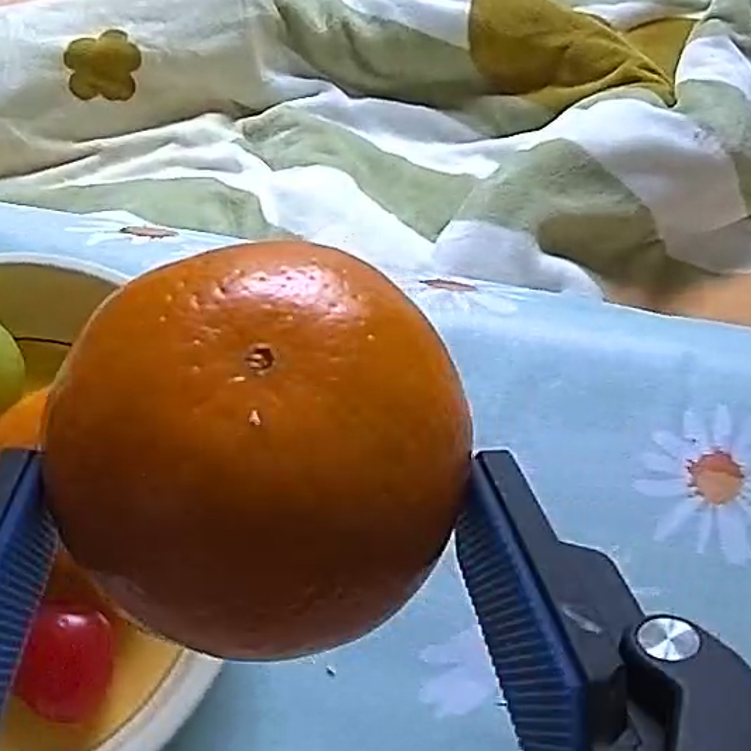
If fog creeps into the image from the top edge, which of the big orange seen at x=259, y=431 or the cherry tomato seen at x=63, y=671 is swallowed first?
The big orange.

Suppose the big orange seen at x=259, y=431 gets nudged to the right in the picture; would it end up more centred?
Yes.

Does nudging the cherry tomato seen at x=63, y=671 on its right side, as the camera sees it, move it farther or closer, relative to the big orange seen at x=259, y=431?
Farther.

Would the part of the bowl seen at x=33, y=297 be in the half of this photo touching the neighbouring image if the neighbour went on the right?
No.

